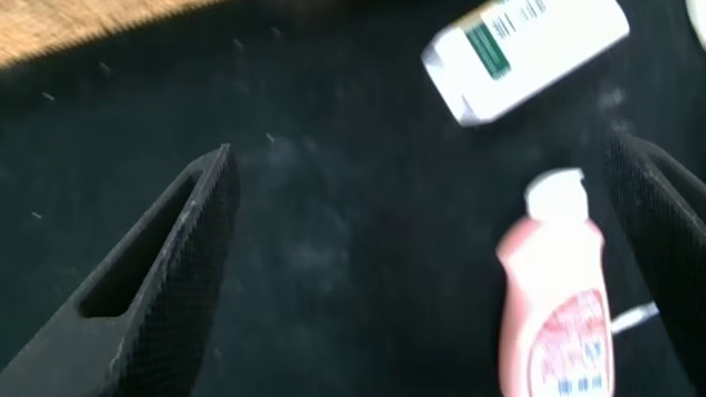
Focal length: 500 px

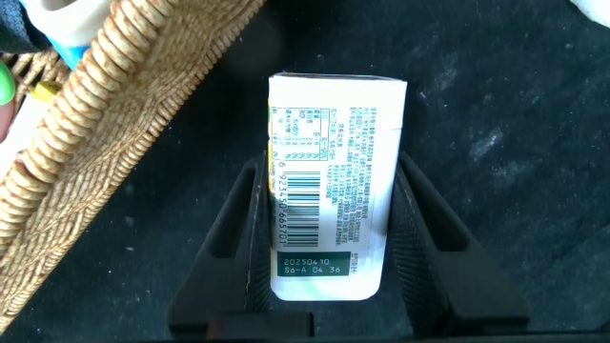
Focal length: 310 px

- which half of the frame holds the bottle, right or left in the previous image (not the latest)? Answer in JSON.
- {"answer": "right"}
